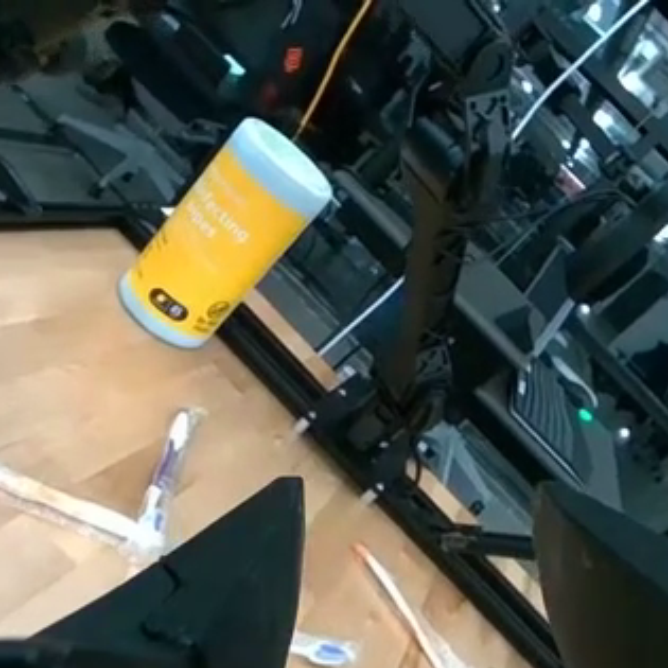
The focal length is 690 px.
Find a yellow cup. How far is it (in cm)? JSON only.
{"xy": [225, 230], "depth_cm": 62.4}
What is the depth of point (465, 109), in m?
0.477
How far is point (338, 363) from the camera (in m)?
0.952
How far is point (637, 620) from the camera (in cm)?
7.4
